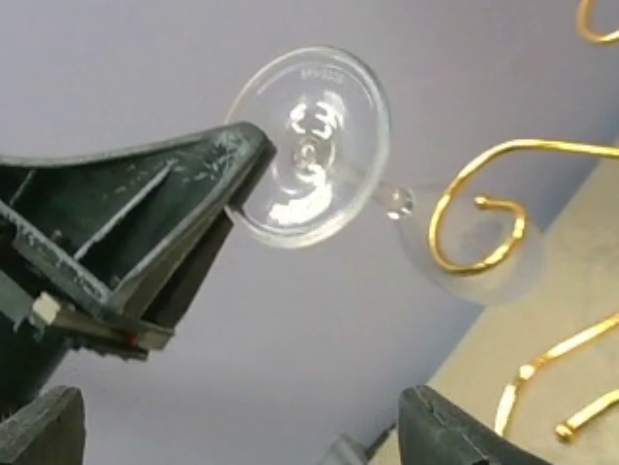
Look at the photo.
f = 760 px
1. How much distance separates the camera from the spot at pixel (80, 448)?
14.1 cm
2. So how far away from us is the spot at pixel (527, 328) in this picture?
70.6 cm
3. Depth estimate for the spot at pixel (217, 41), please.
66.1 cm
